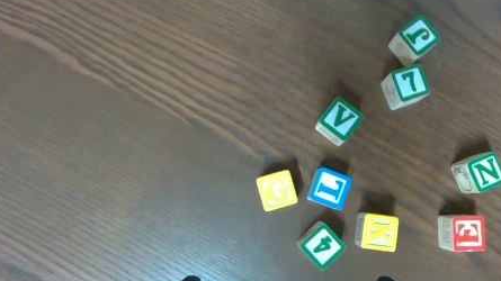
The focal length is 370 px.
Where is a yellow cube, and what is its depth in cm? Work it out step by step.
Pixel: (277, 192)
Edge pixels: (272, 173), (281, 207)
Span in pixels = √((281 - 272)² + (207 - 173)²) = 35 px
Physical span ≈ 3.0 cm
Depth = focal length · physical span / span in pixels = 370 · 3.0 / 35 = 31.7 cm
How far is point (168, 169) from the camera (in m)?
0.347
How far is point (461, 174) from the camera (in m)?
0.342
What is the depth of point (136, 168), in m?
0.346
